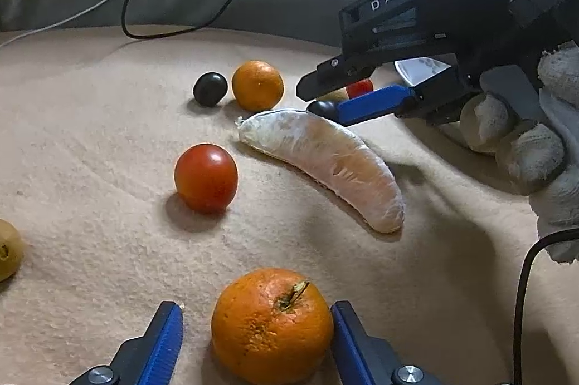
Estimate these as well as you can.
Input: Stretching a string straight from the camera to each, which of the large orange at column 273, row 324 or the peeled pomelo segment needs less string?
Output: the large orange
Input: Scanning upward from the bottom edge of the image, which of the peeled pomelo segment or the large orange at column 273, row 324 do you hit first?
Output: the large orange
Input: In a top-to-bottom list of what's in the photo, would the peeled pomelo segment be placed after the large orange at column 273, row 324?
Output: no
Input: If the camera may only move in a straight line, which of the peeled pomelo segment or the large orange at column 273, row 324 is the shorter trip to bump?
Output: the large orange
